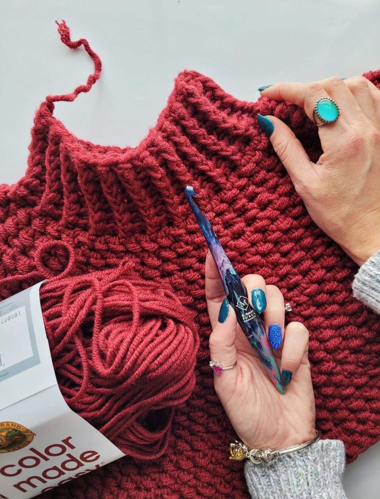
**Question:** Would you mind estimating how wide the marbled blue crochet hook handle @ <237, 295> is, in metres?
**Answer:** 0.015 metres

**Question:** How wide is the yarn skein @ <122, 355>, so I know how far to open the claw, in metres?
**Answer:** 0.137 metres

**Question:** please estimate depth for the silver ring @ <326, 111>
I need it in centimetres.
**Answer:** 45.8 centimetres

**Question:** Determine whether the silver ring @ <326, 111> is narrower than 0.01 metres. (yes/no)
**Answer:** no

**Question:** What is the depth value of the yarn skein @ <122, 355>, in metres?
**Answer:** 0.413 metres

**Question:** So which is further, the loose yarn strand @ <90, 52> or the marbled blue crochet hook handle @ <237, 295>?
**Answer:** the loose yarn strand

